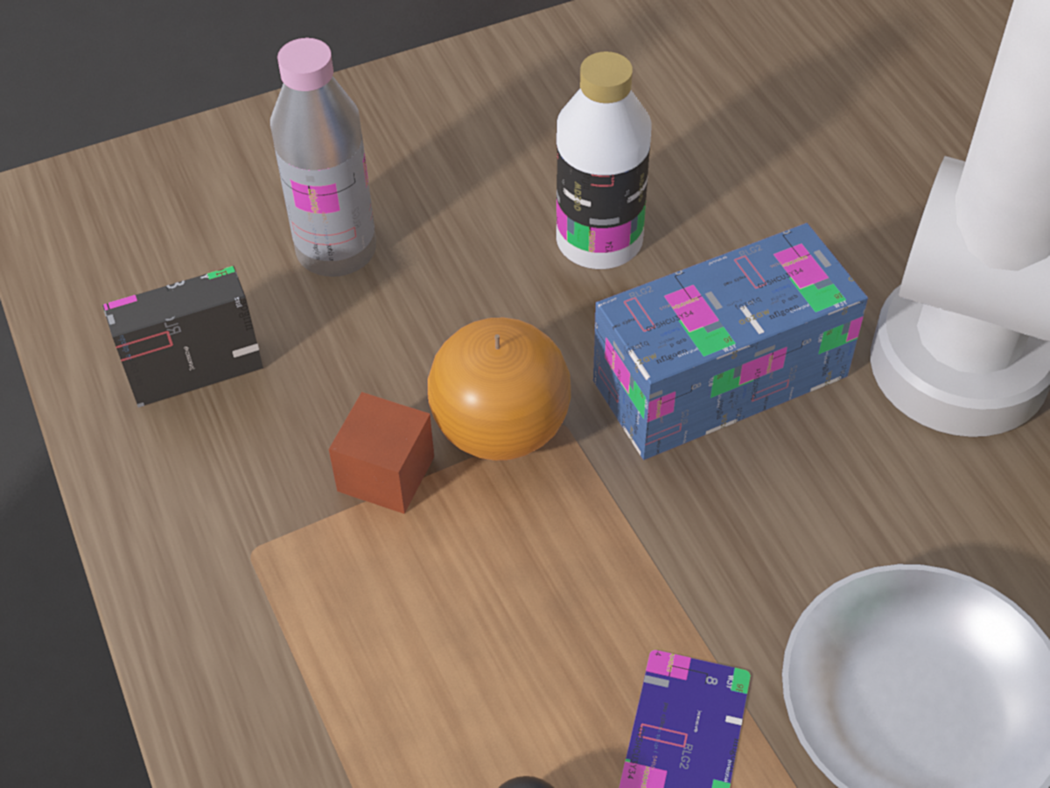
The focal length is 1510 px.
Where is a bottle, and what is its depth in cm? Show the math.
Position in the image: (602, 166)
Edges: (557, 158), (649, 161)
Span in pixels = sqrt((649 - 557)^2 + (161 - 158)^2) = 92 px
Real span: about 5.5 cm
Distance from the camera = focal length * real span / span in pixels = 1510 * 5.5 / 92 = 90.3 cm
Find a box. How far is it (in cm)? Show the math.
Position in the image: (725, 339)
Edges: (599, 389), (856, 284)
Span in pixels = sqrt((856 - 599)^2 + (389 - 284)^2) = 278 px
Real span: about 16.1 cm
Distance from the camera = focal length * real span / span in pixels = 1510 * 16.1 / 278 = 87.4 cm
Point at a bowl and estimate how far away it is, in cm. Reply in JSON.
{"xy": [920, 683], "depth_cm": 79.0}
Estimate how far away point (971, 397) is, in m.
0.863
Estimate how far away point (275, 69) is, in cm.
202.0
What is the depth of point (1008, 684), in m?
0.783
